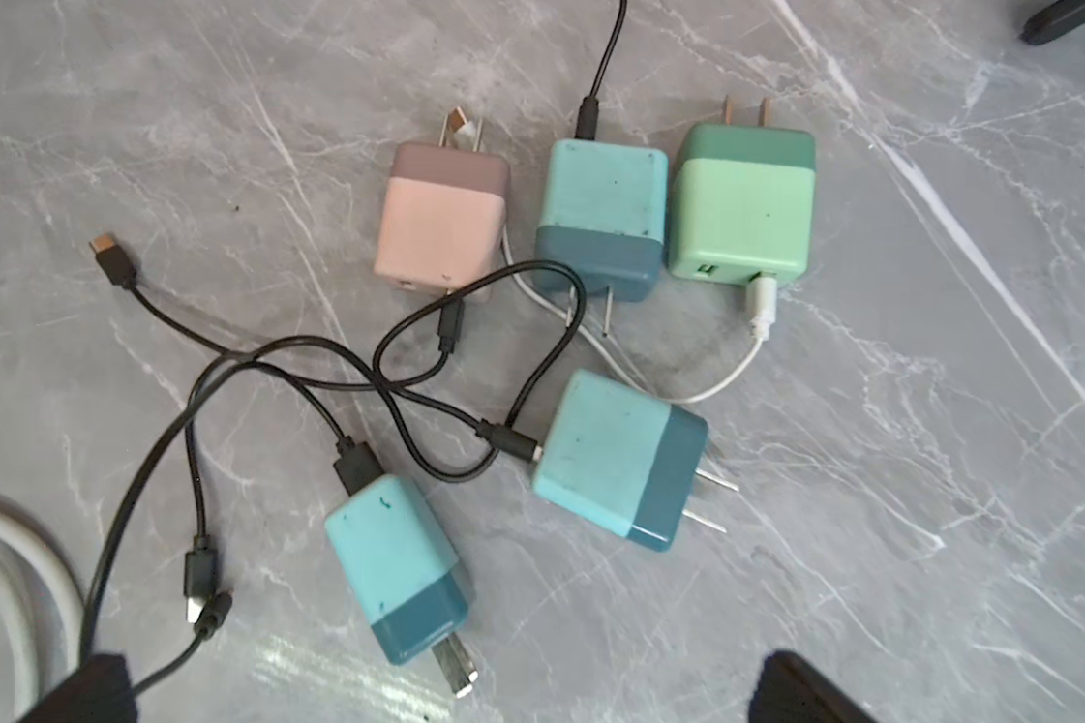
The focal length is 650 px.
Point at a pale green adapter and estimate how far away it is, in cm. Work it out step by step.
Pixel: (741, 198)
Edges: (671, 186), (812, 197)
Size in the image = √((812 − 671)² + (197 − 186)²) = 141 px
Actual size ≈ 4.4 cm
Depth = focal length × actual size ÷ size in the image = 650 × 4.4 ÷ 141 = 20.3 cm
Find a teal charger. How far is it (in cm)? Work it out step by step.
Pixel: (618, 461)
Edges: (548, 430), (691, 488)
Size in the image = √((691 − 548)² + (488 − 430)²) = 154 px
Actual size ≈ 4.5 cm
Depth = focal length × actual size ÷ size in the image = 650 × 4.5 ÷ 154 = 19.0 cm
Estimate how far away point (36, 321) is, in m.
0.260
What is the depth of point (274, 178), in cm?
26.2
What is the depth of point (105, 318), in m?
0.257
